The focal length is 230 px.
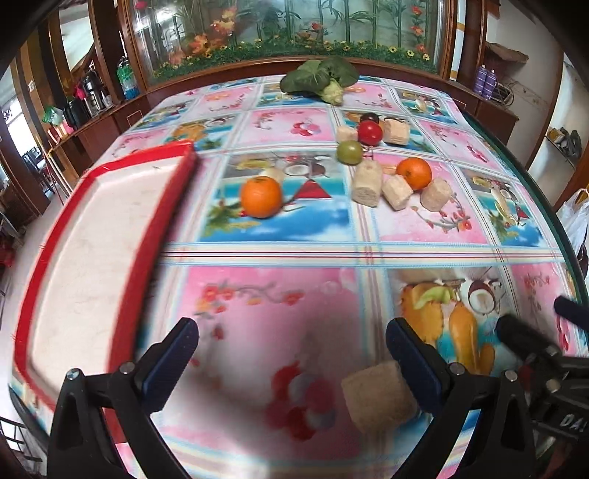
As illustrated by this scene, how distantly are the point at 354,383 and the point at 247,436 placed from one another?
6.9cm

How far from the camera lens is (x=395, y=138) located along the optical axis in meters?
0.230

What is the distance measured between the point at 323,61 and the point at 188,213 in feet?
1.163

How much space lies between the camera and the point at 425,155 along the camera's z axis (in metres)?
0.232

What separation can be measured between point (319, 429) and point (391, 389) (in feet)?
0.154

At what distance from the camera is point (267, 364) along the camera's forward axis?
0.393 ft

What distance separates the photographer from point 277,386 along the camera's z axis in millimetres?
112

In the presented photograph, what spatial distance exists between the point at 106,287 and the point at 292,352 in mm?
168

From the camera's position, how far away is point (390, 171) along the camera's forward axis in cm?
21.1

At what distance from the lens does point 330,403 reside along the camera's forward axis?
0.105 meters

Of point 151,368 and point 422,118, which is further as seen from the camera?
point 422,118

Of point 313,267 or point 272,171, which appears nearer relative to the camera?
point 313,267

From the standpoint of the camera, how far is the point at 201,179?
0.721 ft

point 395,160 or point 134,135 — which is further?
point 134,135

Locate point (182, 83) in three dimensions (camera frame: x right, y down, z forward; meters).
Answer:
(-0.610, -0.952, 0.888)

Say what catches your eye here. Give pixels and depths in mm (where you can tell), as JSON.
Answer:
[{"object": "big desk", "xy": [294, 254], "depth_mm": 161}, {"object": "tan block", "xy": [379, 397], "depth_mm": 103}, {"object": "dark wooden cabinet", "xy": [493, 110]}, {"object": "glass panel", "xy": [287, 29]}, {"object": "red tray", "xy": [154, 235], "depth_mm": 152}, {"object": "kettle", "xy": [92, 88]}]

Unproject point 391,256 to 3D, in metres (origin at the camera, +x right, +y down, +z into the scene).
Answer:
(0.074, 0.002, 0.156)

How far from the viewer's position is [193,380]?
11.4cm
